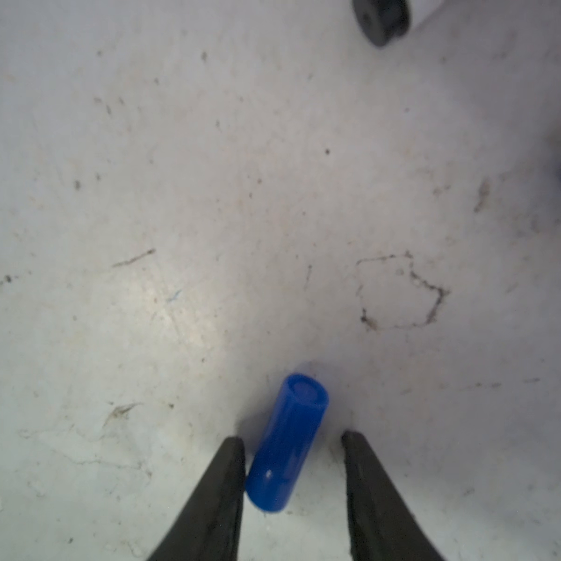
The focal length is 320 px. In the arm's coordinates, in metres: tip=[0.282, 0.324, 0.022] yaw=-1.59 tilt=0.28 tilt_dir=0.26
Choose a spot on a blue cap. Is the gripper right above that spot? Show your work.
Blue cap: at (296, 413)
Going straight down, the gripper lands at: (285, 451)
Gap right in the picture ≈ 0.004 m
Gap up in the picture ≈ 0.018 m
Picture right, in the arm's axes = (cos(yaw), sin(yaw)) = (cos(-1.59), sin(-1.59)) = (-0.019, -1.000)
Picture up, in the arm's axes = (-sin(yaw), cos(yaw)) = (1.000, -0.019)
Move = gap right × picture right + gap up × picture up = 0.004 × (-0.019, -1.000) + 0.018 × (1.000, -0.019) = (0.018, -0.004) m
New position = tip + move = (0.282, 0.324) + (0.018, -0.004) = (0.300, 0.320) m
Distance to move = √(0.018² + (-0.004)²) = 0.018 m
Lined up (within 0.02 m)? 0.018 < 0.02, so yes
